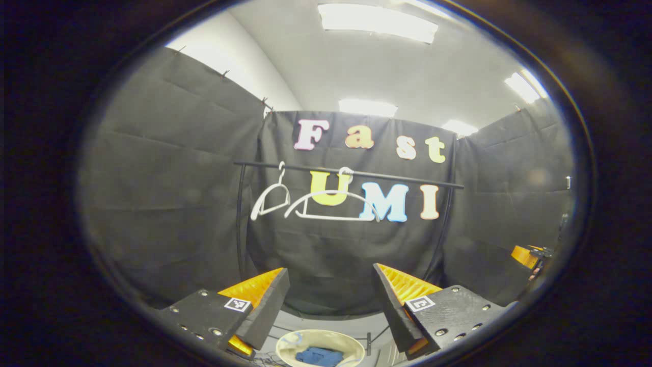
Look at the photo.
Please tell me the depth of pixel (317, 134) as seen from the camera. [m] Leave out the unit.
1.228
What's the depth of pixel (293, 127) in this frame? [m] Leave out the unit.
1.255
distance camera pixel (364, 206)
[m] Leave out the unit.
1.147
